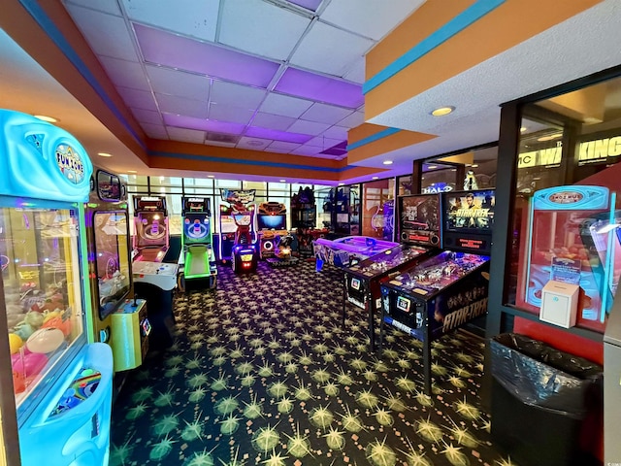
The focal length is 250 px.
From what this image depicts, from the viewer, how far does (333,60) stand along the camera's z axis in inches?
97.4

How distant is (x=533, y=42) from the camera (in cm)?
123

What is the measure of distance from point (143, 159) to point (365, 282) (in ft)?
14.8

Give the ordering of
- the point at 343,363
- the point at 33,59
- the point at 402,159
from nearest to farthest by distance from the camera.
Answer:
the point at 33,59 → the point at 343,363 → the point at 402,159

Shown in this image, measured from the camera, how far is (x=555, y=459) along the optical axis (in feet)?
4.59

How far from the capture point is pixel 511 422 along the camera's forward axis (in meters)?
1.58

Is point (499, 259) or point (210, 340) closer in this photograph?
point (499, 259)

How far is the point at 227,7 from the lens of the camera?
6.00 feet

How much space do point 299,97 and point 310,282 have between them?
3.52m

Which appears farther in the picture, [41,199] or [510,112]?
[510,112]

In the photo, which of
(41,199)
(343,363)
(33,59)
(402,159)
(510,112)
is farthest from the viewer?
(402,159)

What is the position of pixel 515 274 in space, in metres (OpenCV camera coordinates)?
(1.56, 0.31, 1.91)

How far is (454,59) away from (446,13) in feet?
1.06

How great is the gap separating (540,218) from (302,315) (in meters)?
2.97

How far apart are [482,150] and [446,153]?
0.47m

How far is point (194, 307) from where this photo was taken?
4.03 metres

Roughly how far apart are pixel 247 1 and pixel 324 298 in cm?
394

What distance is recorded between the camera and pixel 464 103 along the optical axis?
1.95m

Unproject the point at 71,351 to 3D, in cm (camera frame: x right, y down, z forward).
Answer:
(-130, 65, 136)

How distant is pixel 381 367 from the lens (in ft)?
8.35

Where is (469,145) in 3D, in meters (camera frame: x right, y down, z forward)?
(2.10, -1.16, 3.32)

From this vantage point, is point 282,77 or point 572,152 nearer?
point 572,152

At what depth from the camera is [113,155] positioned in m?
4.00
